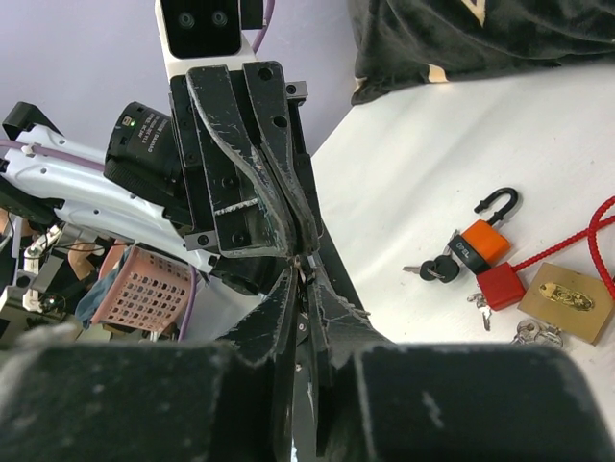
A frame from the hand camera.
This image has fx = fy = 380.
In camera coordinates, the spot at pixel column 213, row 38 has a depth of 20.8 cm.
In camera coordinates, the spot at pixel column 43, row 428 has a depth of 3.0 cm.
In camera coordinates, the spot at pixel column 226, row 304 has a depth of 75.3 cm.
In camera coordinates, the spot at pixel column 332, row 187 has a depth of 64.1 cm.
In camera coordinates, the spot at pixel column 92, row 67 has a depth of 62.7 cm.
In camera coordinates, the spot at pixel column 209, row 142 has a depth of 19.0 cm.
